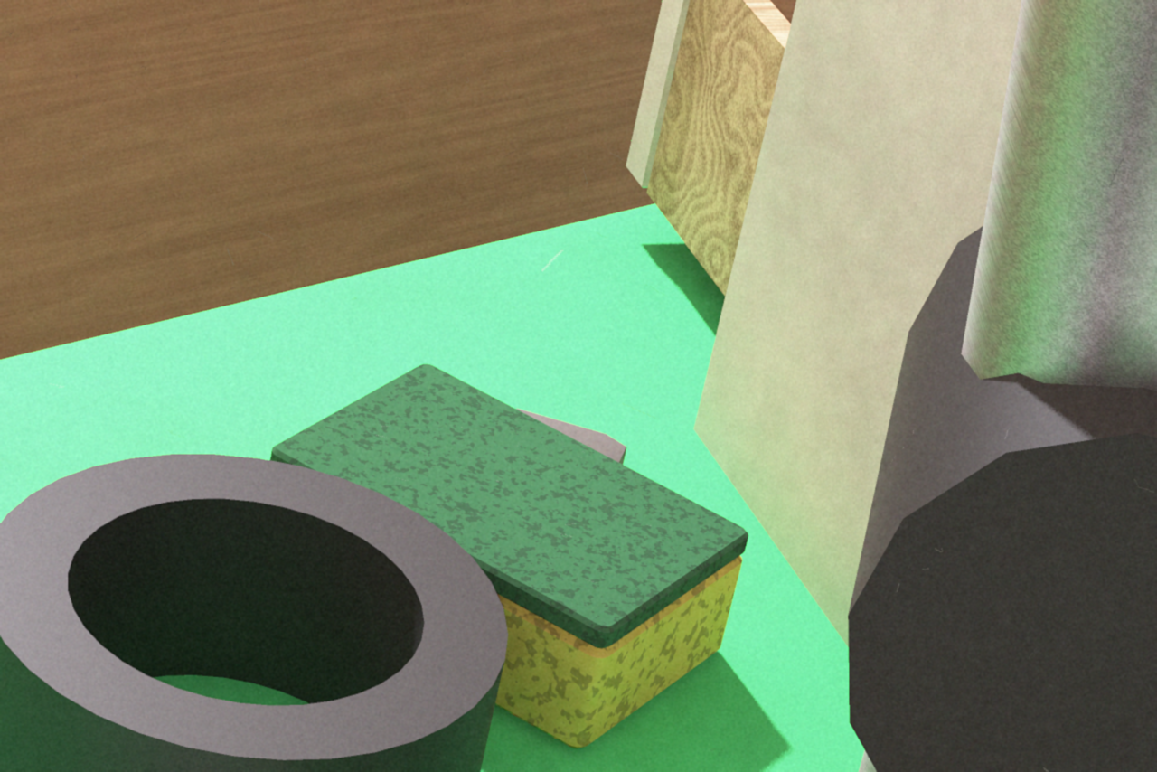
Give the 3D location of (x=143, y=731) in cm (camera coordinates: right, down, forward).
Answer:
(-8.7, 6.9, 75.4)

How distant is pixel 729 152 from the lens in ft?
3.352

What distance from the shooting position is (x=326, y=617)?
2.768 ft

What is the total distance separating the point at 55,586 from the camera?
79.2cm

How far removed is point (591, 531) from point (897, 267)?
0.096m

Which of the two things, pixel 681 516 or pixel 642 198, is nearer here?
pixel 681 516

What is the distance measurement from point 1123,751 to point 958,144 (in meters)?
0.239

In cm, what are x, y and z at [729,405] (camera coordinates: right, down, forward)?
(3.9, 0.5, 97.3)

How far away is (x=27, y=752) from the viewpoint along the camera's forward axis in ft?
2.536

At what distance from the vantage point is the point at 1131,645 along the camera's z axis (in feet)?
2.104

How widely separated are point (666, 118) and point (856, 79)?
0.160 meters

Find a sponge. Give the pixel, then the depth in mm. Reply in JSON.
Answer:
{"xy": [546, 543], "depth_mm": 866}

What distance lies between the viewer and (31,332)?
1.210 m

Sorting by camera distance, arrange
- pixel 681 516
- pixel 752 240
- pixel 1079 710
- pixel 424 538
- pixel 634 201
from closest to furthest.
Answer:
pixel 1079 710 < pixel 424 538 < pixel 681 516 < pixel 752 240 < pixel 634 201

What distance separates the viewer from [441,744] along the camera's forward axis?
30.61 inches

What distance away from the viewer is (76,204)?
3.920 feet

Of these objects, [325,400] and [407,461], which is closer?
[407,461]

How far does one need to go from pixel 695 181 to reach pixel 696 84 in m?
0.027
